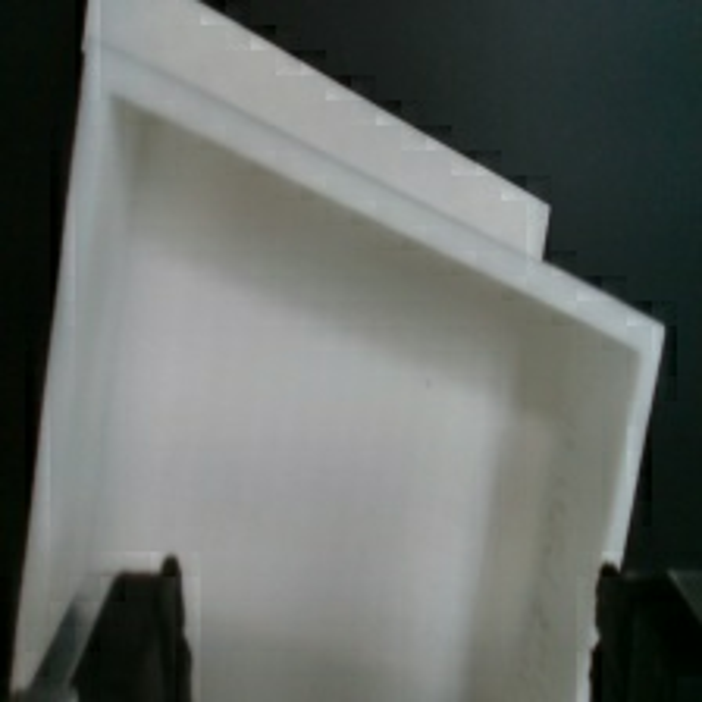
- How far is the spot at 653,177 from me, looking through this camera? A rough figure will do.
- Its depth is about 23 centimetres.
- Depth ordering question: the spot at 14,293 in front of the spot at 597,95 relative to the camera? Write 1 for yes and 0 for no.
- 1
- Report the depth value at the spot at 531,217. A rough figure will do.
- Looks like 19 centimetres.
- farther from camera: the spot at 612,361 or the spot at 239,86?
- My answer is the spot at 239,86.
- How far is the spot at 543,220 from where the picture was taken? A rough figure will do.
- Close to 20 centimetres.
